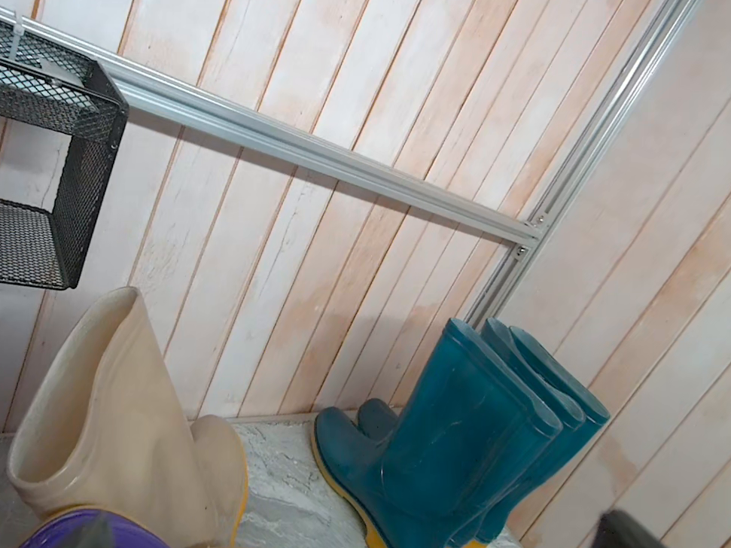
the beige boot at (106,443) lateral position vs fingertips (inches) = 5.7 to the left
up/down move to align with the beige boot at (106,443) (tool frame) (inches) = 5.7 down
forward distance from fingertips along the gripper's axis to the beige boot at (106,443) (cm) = 15.7
